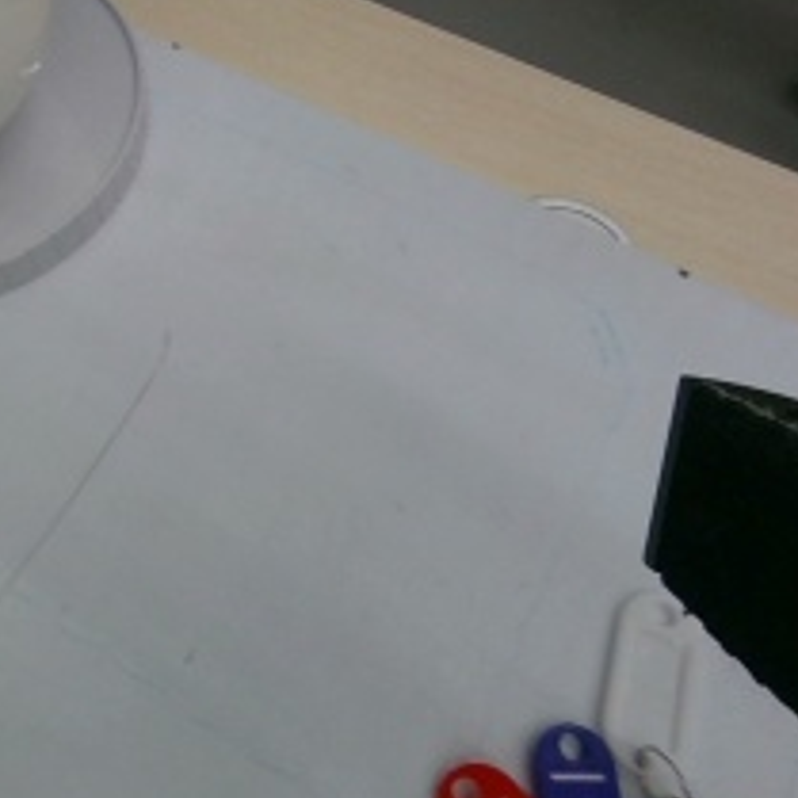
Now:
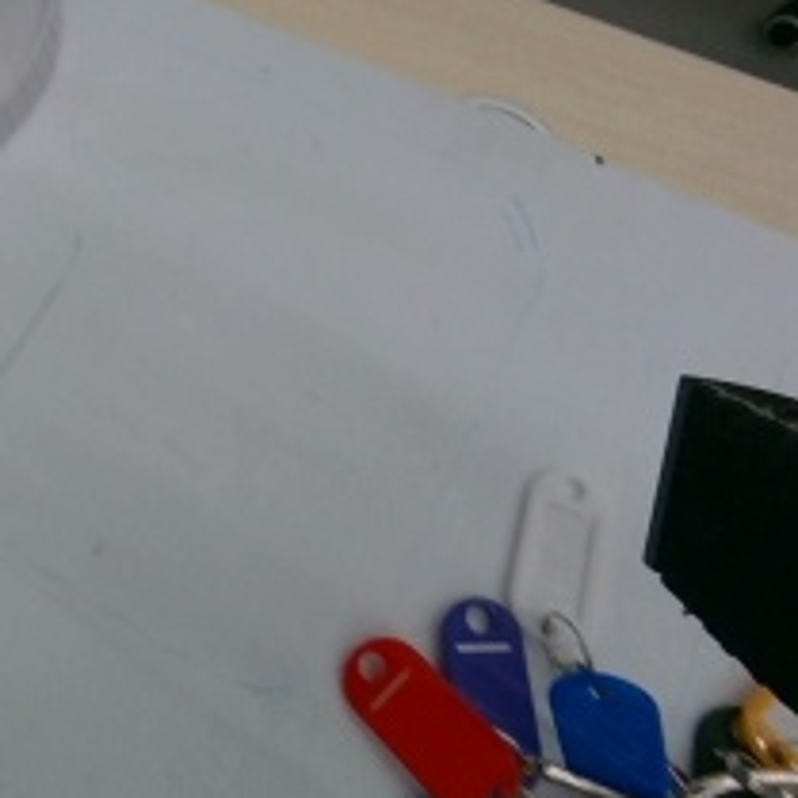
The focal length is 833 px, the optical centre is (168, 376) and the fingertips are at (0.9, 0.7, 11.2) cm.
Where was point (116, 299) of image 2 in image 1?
[205, 400]
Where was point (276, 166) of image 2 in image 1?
[361, 267]
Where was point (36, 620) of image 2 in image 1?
[129, 727]
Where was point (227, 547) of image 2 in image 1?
[318, 661]
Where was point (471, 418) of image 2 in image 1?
[561, 536]
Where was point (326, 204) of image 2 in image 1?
[410, 308]
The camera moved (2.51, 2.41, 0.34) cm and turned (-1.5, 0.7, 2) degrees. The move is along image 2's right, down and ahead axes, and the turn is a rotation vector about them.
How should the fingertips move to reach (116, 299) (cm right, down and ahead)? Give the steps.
Same point in image 1: (205, 400)
Lens distortion: small
Without the rotation = (205, 400) rotated by (1.5, -0.7, -2) degrees = (195, 377)
Disparity in x = 195 − 116 = 79 px
Pixels from centre = 195 − 168 = 27 px
Depth = (focal length × move right − pixels from centre × move ahead) / disparity = (833 × 2.51 − 27 × 0.34) / 79 = (2090.83 − 9.18) / 79 = 2081.65 / 79 = 26.4 cm
Right of the camera = (x − centre x) × depth / focal length = (116 − 168) × 26.4 / 833 = -1.6 cm
Down from the camera = (y − centre y) × depth / focal length = (299 − 376) × 26.4 / 833 = -2.4 cm
Offset = (right, down, depth) − fingertips = (-1.6, -2.4, 26.4) − (0.9, 0.7, 11.2) = (-2.5, -3.1, 15.2) cm
If I closed now, would that point be between the fingertips? no
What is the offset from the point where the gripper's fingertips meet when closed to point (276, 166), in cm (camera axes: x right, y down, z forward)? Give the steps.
Same point in image 1: (361, 267)
Lens distortion: small
Without the rotation = (361, 267) rotated by (1.5, -0.7, -2) degrees = (347, 239)
Disparity in y = 239 − 166 = 73 px
Pixels from centre = 239 − 376 = -137 px
Depth = (focal length × move down − pixels from centre × move ahead) / disparity = (833 × 2.41 − (-137) × 0.34) / 73 = (2007.53 − (-46.58)) / 73 = 2054.11 / 73 = 28.1 cm
Right of the camera = (x − centre x) × depth / focal length = (276 − 168) × 28.1 / 833 = 3.6 cm
Down from the camera = (y − centre y) × depth / focal length = (166 − 376) × 28.1 / 833 = -7.1 cm
Offset = (right, down, depth) − fingertips = (3.6, -7.1, 28.1) − (0.9, 0.7, 11.2) = (2.7, -7.8, 16.9) cm
If I closed now, would that point be between the fingertips? no
